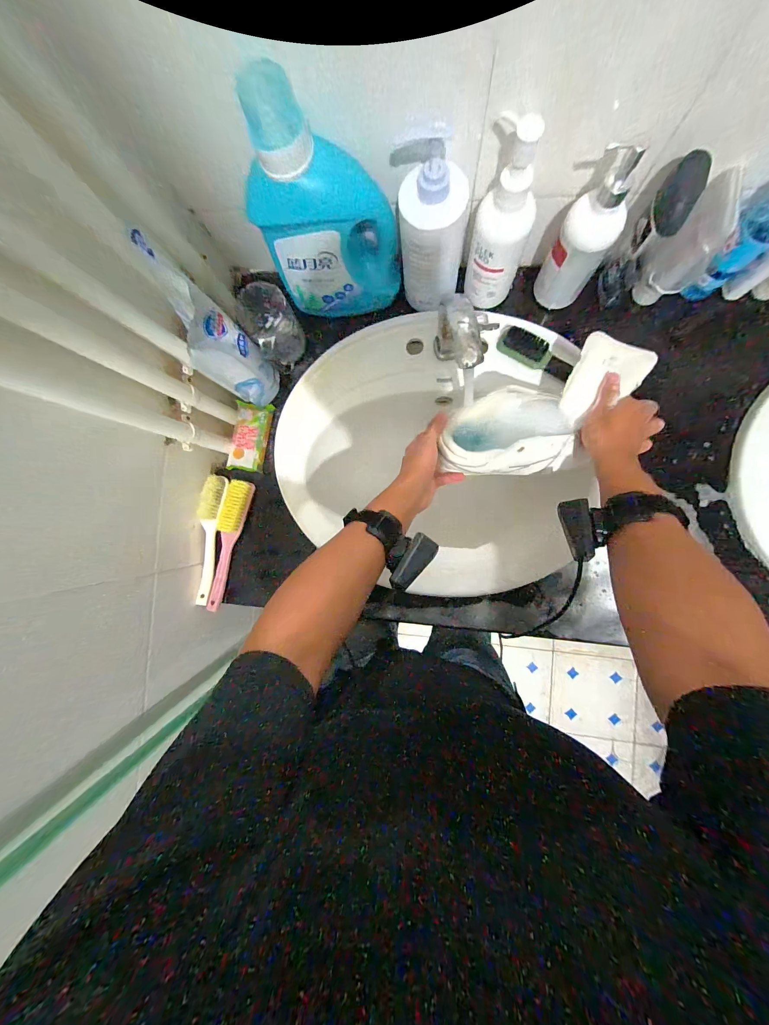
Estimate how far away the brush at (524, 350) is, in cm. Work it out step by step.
Edge pixels: (500, 335), (550, 359)
Physical size across the view ≈ 8.5 cm
Size in the image = √((550 − 500)² + (359 − 335)²) = 55 px
Focal length ≈ 330 px
Depth = focal length × physical size / size in the image = 330 × 8.5 / 55 = 51.0 cm
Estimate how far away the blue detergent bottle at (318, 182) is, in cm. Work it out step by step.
Edge pixels: (243, 65), (373, 313)
Physical size across the view ≈ 36.2 cm
Size in the image = √((373 − 243)² + (313 − 65)²) = 280 px
Depth = focal length × physical size / size in the image = 330 × 36.2 / 280 = 42.7 cm
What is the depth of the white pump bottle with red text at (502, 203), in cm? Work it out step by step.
Edge pixels: (527, 112), (484, 310)
Physical size across the view ≈ 25.4 cm
Size in the image = √((527 − 484)² + (310 − 112)²) = 203 px
Depth = focal length × physical size / size in the image = 330 × 25.4 / 203 = 41.3 cm
